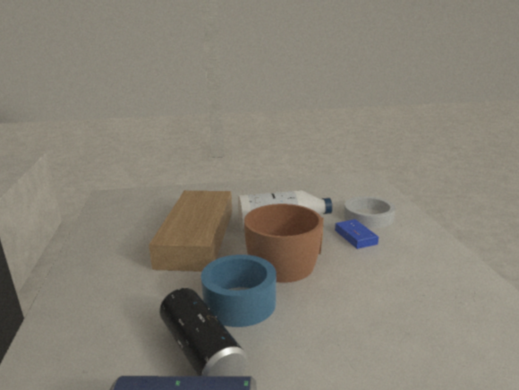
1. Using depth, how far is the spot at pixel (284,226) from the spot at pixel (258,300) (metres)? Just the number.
0.196
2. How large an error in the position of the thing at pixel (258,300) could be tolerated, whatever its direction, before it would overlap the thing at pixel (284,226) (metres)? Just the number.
0.009
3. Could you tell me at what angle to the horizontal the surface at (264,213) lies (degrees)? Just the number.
89
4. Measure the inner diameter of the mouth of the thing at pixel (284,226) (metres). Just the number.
0.107
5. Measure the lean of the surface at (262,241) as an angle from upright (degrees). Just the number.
1
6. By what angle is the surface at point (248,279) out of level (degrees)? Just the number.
90
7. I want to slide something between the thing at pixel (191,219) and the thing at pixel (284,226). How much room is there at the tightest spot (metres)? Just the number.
0.050
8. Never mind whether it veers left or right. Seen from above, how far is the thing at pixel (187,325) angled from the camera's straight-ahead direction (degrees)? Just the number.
31
